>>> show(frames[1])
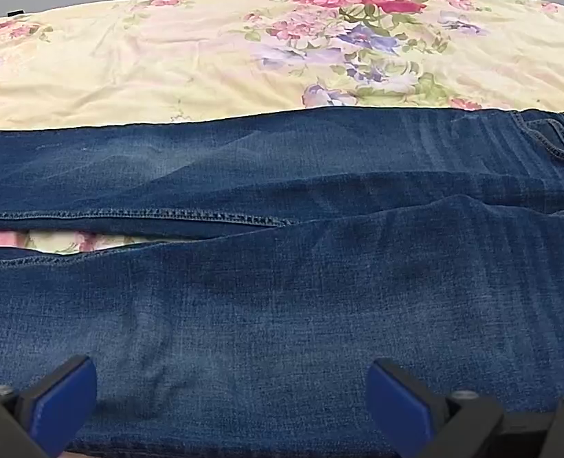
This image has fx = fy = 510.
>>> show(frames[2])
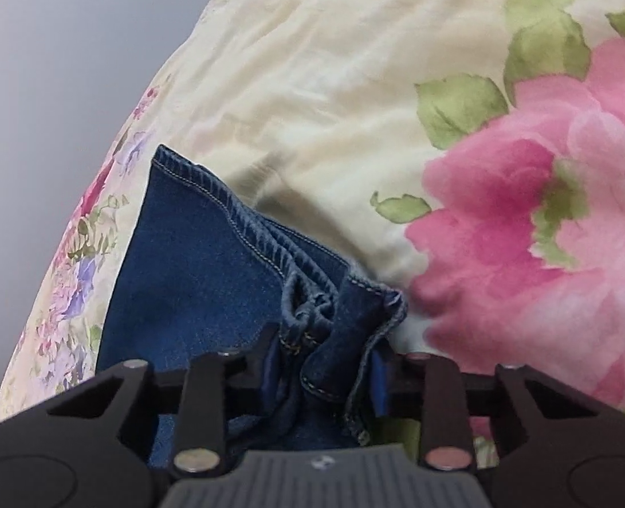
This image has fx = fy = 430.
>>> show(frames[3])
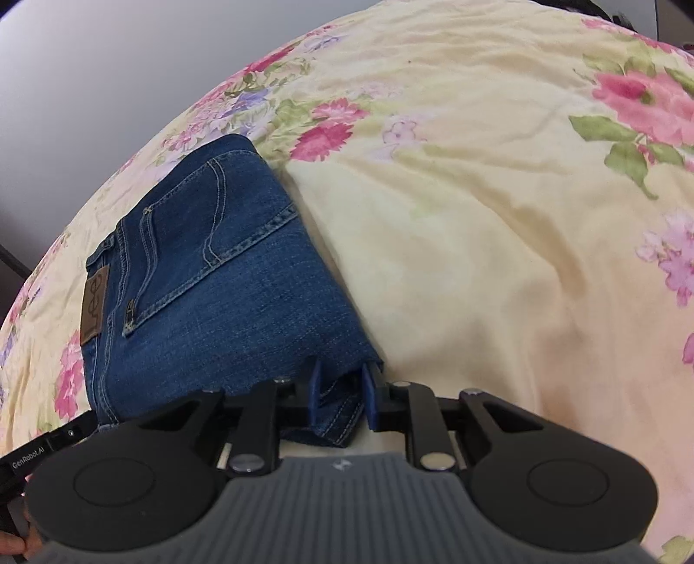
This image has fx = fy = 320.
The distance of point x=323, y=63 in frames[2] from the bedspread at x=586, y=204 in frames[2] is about 187 mm.
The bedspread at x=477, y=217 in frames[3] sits 163 mm from the camera.
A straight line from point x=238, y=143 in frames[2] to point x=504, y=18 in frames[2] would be 207 mm long.
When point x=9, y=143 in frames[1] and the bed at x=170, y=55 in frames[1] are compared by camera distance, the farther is the bed at x=170, y=55 in frames[1].
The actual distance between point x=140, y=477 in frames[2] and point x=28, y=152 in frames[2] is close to 1910 mm.
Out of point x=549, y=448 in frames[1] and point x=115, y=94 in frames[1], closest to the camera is point x=549, y=448 in frames[1].
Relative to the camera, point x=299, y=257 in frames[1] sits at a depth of 370 mm.
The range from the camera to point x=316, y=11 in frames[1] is 830 mm.
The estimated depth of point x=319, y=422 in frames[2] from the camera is 128 mm.
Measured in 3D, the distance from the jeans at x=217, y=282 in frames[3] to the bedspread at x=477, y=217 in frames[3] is 151 mm.
